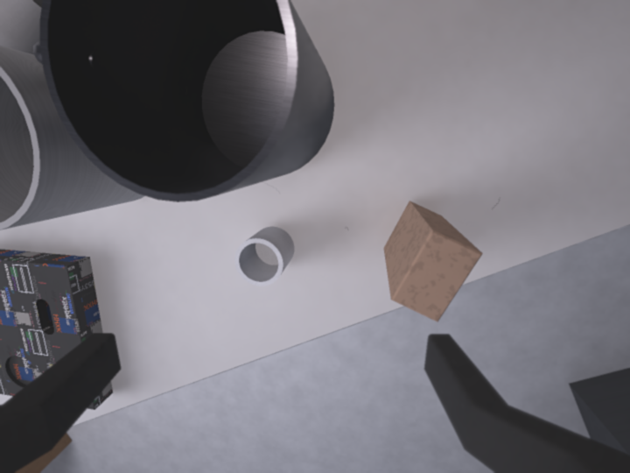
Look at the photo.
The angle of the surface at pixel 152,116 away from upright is 0 deg.
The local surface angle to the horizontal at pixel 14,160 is 90 deg.
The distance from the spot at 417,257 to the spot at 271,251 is 12.2 centimeters.
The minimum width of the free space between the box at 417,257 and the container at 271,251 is 6.3 centimeters.
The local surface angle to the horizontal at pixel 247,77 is 0 deg.
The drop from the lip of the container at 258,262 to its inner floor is 3.1 centimeters.
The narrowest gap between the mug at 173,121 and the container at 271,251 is 3.5 centimeters.
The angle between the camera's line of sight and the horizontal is 72 deg.
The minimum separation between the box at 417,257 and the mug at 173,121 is 6.7 centimeters.
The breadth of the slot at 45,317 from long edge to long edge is 1.3 centimeters.
